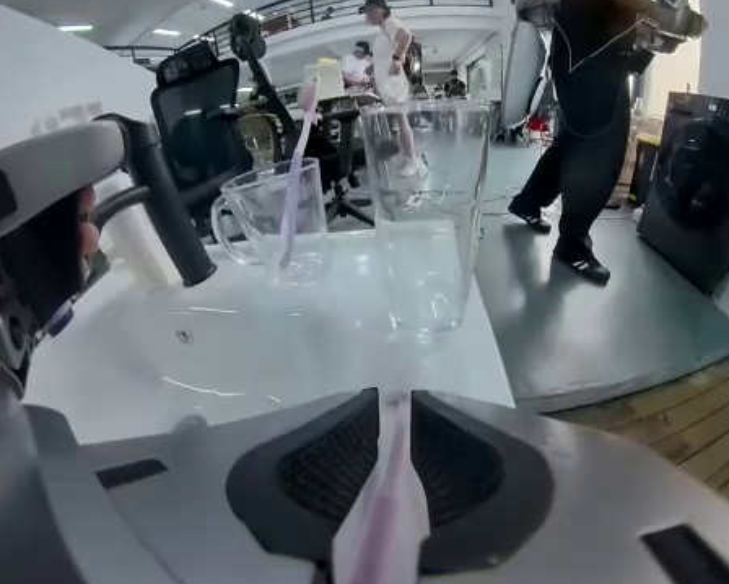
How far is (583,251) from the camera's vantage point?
2.707ft

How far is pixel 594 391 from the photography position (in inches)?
20.46

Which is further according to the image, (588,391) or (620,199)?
(620,199)

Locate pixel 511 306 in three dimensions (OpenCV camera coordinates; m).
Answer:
(0.540, 0.062, 0.818)

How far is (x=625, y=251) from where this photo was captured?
882 millimetres

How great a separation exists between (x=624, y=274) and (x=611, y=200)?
1092mm

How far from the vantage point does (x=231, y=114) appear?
729 millimetres

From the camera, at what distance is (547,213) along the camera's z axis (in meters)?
1.29

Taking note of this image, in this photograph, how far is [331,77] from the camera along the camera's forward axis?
4.540 ft

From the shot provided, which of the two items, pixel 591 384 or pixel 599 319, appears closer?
pixel 591 384

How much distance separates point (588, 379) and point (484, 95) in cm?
646.2

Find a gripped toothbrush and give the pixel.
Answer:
[381,534]

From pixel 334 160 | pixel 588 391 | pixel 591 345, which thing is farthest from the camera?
pixel 334 160

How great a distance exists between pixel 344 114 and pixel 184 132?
34.50 inches

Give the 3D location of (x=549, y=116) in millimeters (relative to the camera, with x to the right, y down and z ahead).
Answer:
(2677, -2578, 2505)

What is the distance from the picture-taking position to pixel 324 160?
102.1 cm

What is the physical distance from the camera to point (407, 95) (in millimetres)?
1771

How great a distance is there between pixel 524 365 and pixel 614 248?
1.00 metres
